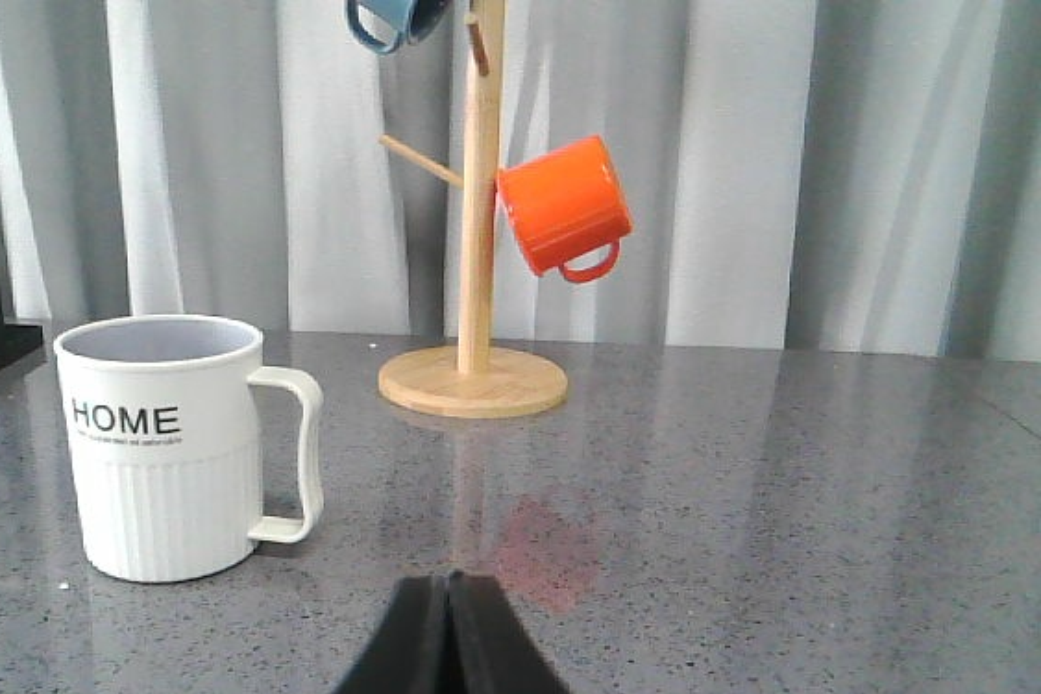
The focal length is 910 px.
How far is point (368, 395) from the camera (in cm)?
62.0
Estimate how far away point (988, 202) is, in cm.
71.6
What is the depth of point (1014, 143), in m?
0.70
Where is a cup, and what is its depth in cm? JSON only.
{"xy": [159, 406], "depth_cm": 34.9}
